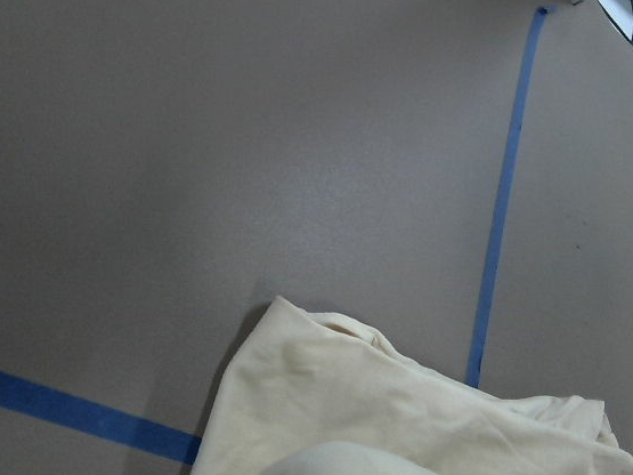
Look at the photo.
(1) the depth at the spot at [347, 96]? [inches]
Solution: 10.7 inches
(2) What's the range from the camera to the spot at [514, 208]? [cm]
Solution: 32.1 centimeters
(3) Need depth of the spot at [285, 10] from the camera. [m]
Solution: 0.262 meters
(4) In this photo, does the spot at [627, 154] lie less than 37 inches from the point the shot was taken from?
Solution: yes
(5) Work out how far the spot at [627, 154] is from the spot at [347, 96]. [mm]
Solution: 260 millimeters
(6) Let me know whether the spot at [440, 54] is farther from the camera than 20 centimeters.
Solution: yes
